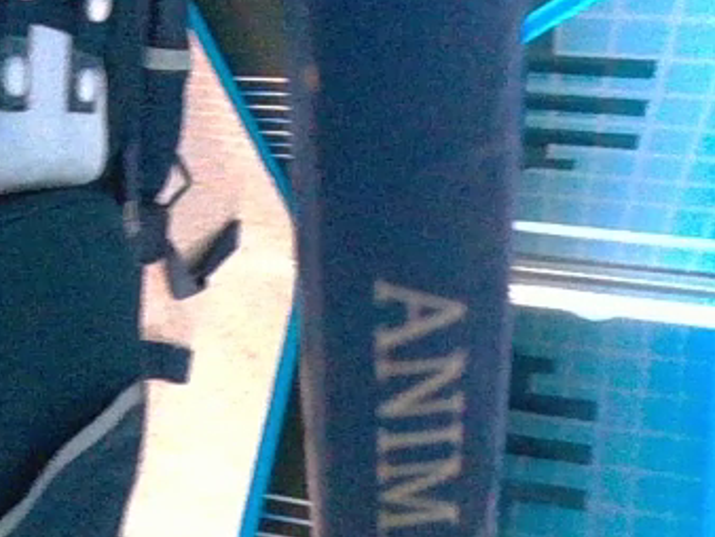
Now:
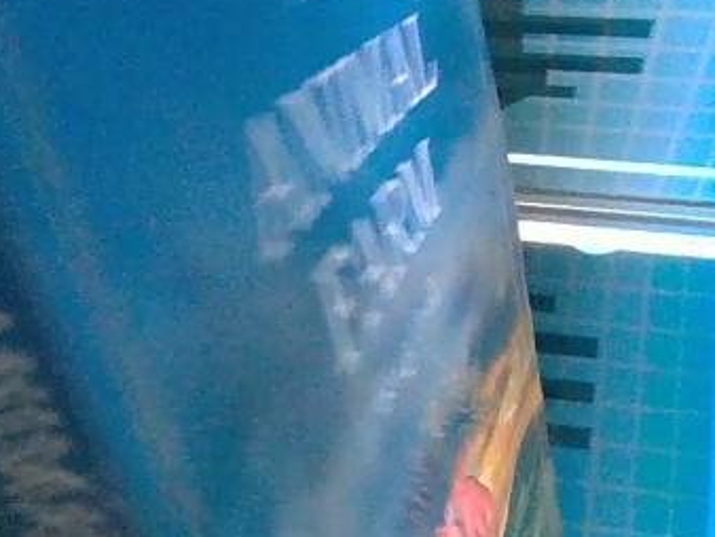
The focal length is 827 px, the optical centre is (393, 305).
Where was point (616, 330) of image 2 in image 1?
[613, 395]
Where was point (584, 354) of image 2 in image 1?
[583, 417]
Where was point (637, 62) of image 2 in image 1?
[633, 138]
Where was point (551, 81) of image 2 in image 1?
[551, 154]
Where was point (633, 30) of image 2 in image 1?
[628, 109]
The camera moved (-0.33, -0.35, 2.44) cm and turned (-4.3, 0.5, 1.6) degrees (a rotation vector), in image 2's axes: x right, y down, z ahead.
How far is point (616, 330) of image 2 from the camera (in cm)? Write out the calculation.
In image 1: (613, 395)
Lens distortion: small
Corrected for the turn = (613, 395) rotated by (4.3, -0.5, -1.6) degrees = (606, 326)
Parallax in x = 606 − 616 = -10 px
Pixels from centre = 606 − 393 = 213 px
Depth = (focal length × move right − pixels from centre × move ahead) ÷ parallax = (827 × (-0.33) − 213 × 2.44) ÷ (-10) = (-272.91 − 519.72) ÷ (-10) = -792.63 ÷ (-10) = 79.3 cm
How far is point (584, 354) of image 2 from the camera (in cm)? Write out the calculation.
In image 1: (583, 417)
Lens distortion: small
Corrected for the turn = (583, 417) rotated by (4.3, -0.5, -1.6) degrees = (576, 349)
Parallax in x = 576 − 584 = -8 px, too small to triangulate
Depth ≈ 78.1 cm
